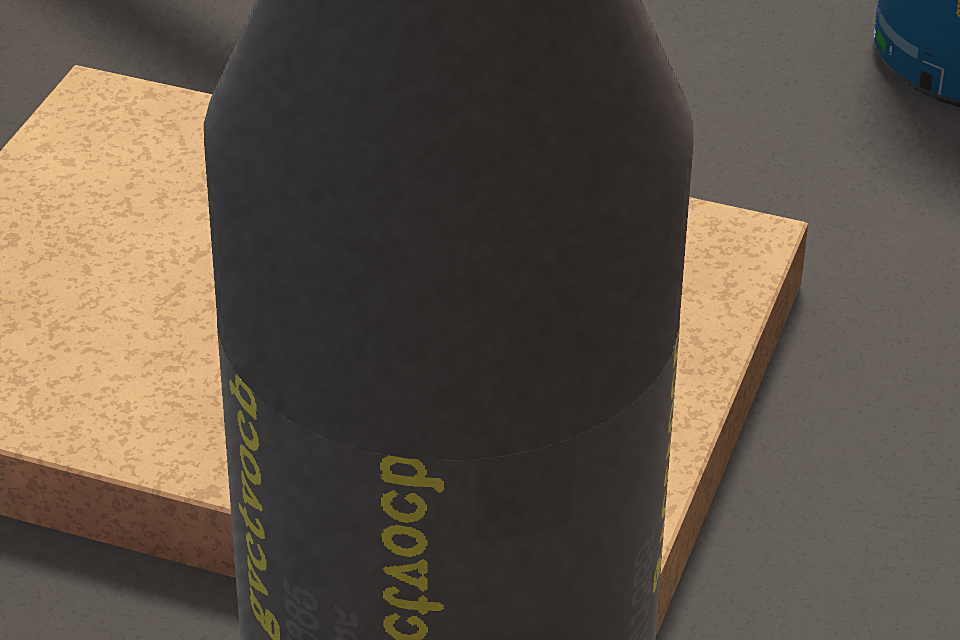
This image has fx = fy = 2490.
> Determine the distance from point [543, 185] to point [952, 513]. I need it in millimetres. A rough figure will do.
262 mm
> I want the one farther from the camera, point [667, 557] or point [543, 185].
point [667, 557]
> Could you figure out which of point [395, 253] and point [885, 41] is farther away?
point [885, 41]
